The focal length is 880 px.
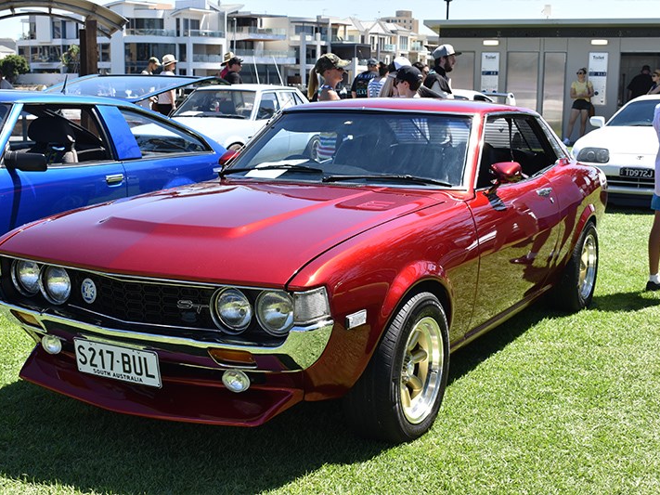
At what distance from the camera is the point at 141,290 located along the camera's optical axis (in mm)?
3566

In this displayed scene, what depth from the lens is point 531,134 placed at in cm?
604

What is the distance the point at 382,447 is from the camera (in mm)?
3871

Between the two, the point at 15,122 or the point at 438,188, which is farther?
the point at 15,122

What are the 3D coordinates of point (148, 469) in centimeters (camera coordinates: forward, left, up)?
(363, 75, -91)

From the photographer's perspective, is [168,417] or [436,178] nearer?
[168,417]

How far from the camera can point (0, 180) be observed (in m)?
5.77

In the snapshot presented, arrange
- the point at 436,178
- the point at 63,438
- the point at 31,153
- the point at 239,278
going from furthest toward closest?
the point at 31,153
the point at 436,178
the point at 63,438
the point at 239,278

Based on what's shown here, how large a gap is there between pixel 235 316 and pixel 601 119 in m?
10.3

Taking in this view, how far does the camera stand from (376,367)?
12.0 feet

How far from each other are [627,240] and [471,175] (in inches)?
201

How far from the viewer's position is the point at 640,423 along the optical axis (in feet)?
13.9

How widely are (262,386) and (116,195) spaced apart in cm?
353

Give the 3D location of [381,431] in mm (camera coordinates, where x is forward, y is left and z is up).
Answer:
(3781, -218, -785)

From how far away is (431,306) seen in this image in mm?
3938

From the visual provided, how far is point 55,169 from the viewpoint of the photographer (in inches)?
245

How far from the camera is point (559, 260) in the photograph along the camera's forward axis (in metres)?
5.75

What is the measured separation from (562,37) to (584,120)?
2.50m

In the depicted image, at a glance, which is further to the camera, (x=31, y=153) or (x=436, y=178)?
(x=31, y=153)

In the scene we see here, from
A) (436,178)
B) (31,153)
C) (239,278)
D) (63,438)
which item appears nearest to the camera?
(239,278)

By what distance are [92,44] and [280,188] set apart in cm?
1005

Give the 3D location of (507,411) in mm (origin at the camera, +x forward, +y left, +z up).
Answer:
(4364, -872, -808)

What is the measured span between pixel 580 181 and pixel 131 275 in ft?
12.2
